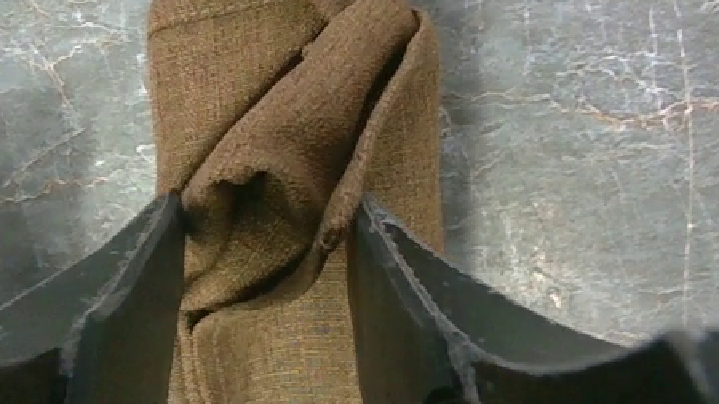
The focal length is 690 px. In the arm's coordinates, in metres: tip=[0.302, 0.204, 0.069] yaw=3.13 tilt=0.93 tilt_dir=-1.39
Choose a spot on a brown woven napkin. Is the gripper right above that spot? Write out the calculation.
Brown woven napkin: pixel (296, 71)
Where the gripper would land: (272, 204)
Offset right in the image ≈ 0.003 m
Offset up in the image ≈ 0.032 m
Image right, in the arm's axes = (cos(yaw), sin(yaw)) = (cos(3.13), sin(3.13)) = (-1.000, 0.012)
Image up, in the arm's axes = (-sin(yaw), cos(yaw)) = (-0.012, -1.000)
Move = offset right × image right + offset up × image up = 0.003 × (-1.000, 0.012) + 0.032 × (-0.012, -1.000) = (-0.003, -0.032) m
Target = tip + move = (0.302, 0.204) + (-0.003, -0.032) = (0.299, 0.172) m
Length of the move = √((-0.003)² + (-0.032)²) = 0.032 m
Lined up (within 0.02 m)? 0.032 ≥ 0.02, so no
